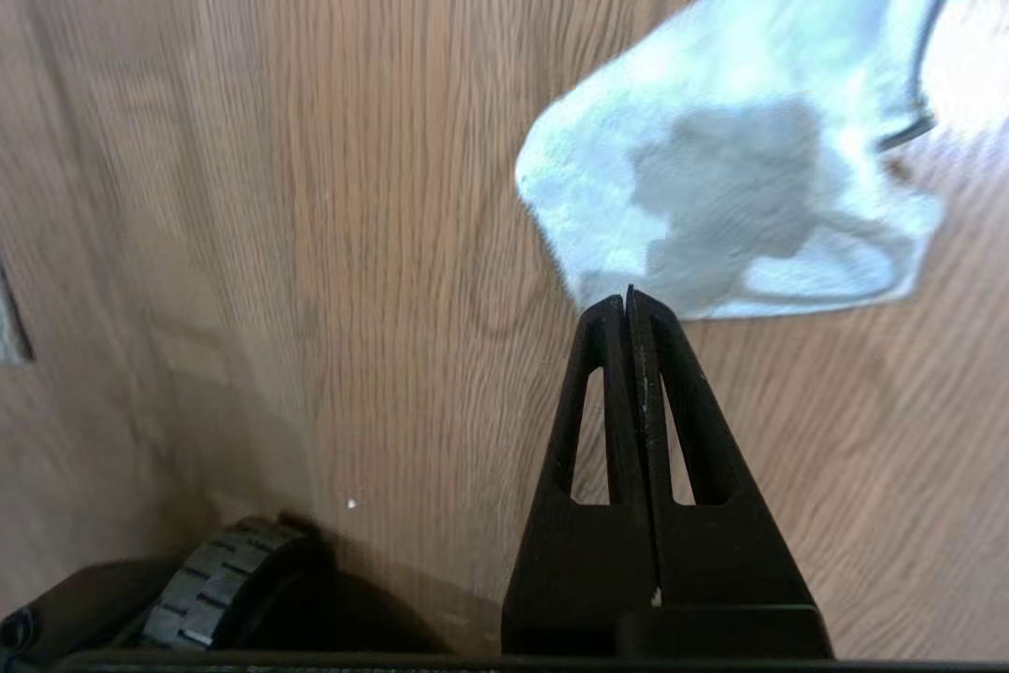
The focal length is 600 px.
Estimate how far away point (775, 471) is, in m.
0.348
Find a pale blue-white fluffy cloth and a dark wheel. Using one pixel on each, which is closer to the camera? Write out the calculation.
Pale blue-white fluffy cloth: at (710, 190), depth ≈ 24.9 cm
Dark wheel: at (236, 604), depth ≈ 41.3 cm
Comparison: 24.9 < 41.3
Closer: pale blue-white fluffy cloth
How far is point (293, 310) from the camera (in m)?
0.402
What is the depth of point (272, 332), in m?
0.416
